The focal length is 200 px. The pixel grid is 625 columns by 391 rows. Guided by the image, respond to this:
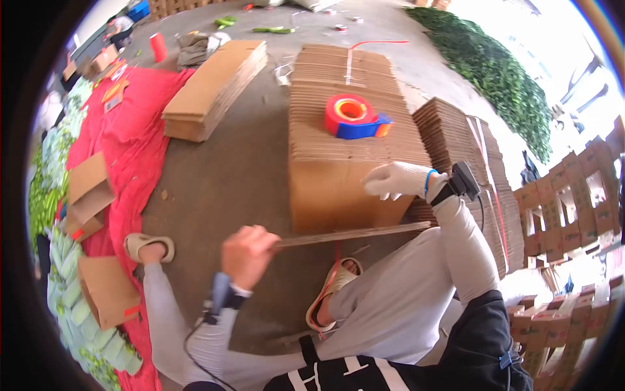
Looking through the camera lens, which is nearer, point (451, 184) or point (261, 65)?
point (451, 184)

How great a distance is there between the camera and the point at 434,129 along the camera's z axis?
2.047ft

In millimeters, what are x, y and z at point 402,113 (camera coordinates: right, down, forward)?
(231, -275, 572)

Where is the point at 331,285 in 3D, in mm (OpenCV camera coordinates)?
(4, 269, 587)

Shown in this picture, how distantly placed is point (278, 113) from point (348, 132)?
1.830 feet

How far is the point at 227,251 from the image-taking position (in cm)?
29.3

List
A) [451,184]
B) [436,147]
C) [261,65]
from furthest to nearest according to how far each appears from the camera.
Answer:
[261,65]
[436,147]
[451,184]

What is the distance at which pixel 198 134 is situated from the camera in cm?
66.9

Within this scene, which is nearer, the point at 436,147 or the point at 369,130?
the point at 369,130

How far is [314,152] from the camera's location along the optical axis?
0.475 m

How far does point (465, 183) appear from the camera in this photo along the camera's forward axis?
286 millimetres

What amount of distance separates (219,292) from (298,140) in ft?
1.251

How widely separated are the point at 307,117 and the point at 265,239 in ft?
1.134

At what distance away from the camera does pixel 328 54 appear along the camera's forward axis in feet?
2.155

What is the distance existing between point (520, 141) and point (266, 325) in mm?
2393

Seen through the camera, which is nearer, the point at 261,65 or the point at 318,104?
the point at 318,104

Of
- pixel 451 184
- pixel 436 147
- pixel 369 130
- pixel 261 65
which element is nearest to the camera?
pixel 451 184

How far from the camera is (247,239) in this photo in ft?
1.010

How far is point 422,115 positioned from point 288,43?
45.89 inches

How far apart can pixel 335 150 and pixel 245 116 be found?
1.945 feet

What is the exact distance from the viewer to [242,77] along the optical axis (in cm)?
78.4

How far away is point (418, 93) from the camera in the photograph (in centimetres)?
111.0

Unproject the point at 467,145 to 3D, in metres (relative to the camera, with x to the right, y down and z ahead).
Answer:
(0.499, -0.195, 0.579)
